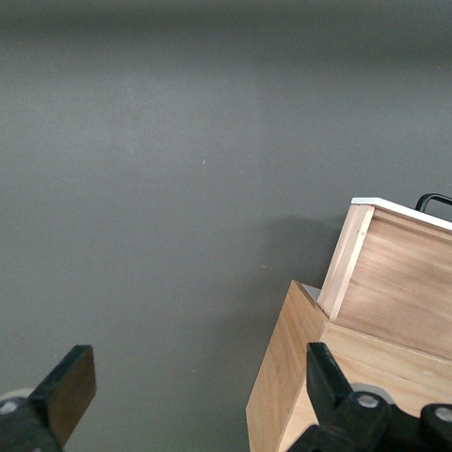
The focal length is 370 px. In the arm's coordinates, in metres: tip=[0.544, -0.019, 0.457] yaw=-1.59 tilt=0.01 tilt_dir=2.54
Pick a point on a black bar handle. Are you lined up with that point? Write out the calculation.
Black bar handle: at (426, 198)
Where the gripper would land: (220, 241)
Gap right in the image ~ 0.276 m
Gap up in the image ~ 0.068 m
Image right, in the arm's axes = (cos(yaw), sin(yaw)) = (cos(-1.59), sin(-1.59)) = (-0.019, -1.000)
Image up, in the arm's axes = (-sin(yaw), cos(yaw)) = (1.000, -0.019)
Move = gap right * image right + gap up * image up = 0.276 * (-0.019, -1.000) + 0.068 * (1.000, -0.019) = (0.063, -0.277) m
Target = tip + move = (0.544, -0.019) + (0.063, -0.277) = (0.607, -0.296) m
Distance to move = sqrt(0.063**2 + (-0.277)**2) = 0.284 m
Lined up (within 0.02 m)? 0.284 >= 0.02, so no
